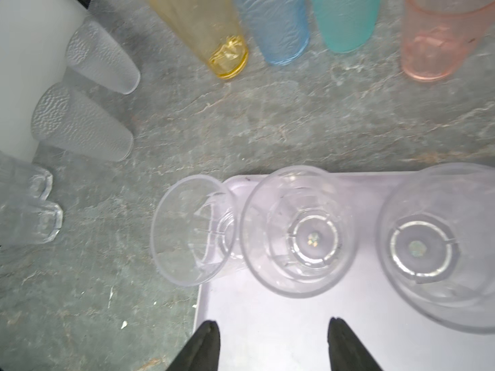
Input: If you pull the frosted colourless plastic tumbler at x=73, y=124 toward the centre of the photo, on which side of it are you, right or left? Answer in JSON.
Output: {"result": "right"}
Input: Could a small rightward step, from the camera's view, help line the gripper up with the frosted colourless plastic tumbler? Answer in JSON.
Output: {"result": "no"}
